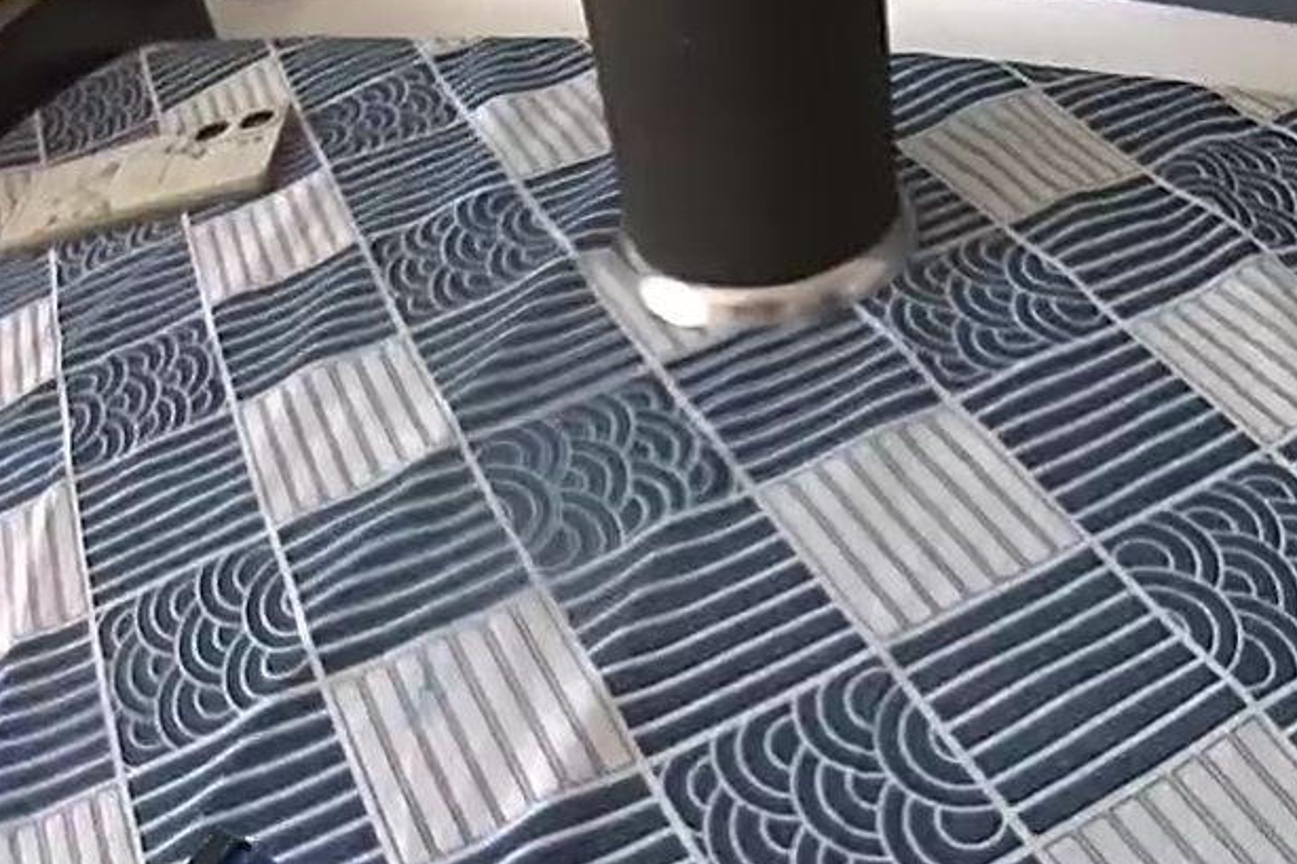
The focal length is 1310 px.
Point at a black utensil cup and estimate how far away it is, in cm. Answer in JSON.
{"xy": [736, 15], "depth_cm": 39.0}
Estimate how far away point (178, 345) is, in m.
0.50
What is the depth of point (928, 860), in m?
0.32
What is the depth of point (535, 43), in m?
0.65
